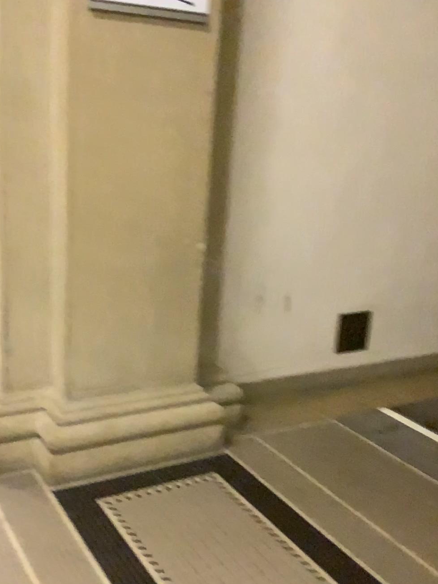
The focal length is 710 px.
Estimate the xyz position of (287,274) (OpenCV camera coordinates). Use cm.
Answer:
(31, -8, 321)

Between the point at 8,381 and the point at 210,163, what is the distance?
43.0 inches

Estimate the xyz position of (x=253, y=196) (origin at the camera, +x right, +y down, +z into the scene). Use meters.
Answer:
(0.15, -0.40, 3.02)

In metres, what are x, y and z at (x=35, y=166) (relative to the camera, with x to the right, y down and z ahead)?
(-0.62, -0.42, 2.37)

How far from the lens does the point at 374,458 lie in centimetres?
291

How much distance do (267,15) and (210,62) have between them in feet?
1.81

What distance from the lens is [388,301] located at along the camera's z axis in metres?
3.56

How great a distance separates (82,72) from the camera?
231cm

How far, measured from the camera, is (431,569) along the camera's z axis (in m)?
2.18

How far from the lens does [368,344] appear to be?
3.55 meters

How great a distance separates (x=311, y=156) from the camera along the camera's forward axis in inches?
123

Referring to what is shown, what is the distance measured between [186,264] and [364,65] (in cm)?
127

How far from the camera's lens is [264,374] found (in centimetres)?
328

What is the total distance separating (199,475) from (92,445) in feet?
1.40

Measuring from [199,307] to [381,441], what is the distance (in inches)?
41.2

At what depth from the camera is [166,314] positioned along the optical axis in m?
2.61

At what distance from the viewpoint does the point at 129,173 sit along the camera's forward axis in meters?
2.39
